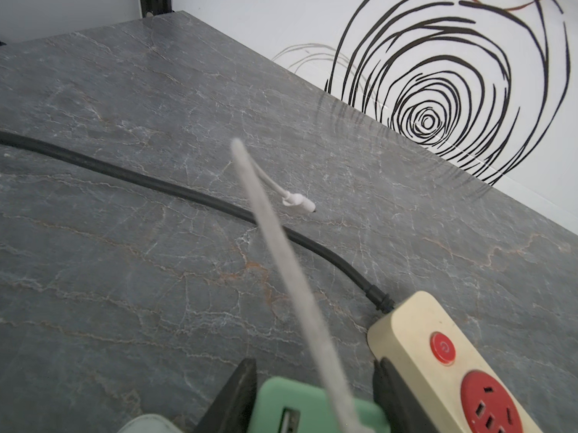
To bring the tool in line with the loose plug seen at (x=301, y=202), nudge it left.
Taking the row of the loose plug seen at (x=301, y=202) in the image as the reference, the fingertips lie below it.
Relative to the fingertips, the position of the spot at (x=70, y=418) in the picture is lower.
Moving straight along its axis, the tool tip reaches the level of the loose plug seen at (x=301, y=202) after 13.7 centimetres.
